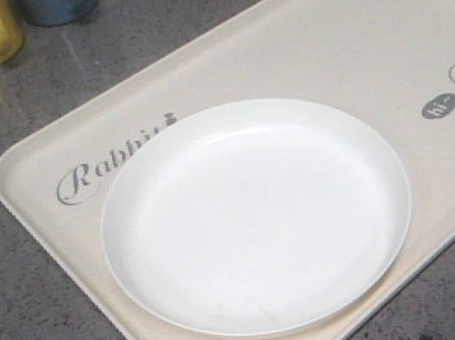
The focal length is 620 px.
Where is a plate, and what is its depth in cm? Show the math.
Pixel: (253, 220)
Opposite edges: (103, 218), (409, 218)
Span in the image = 409 - 103 = 306 px
Physical span ≈ 18.0 cm
Distance = focal length × physical span / span in the image = 620 × 18.0 / 306 = 36.5 cm
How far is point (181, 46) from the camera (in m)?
0.508
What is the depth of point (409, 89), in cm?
45.2
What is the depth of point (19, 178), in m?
0.423
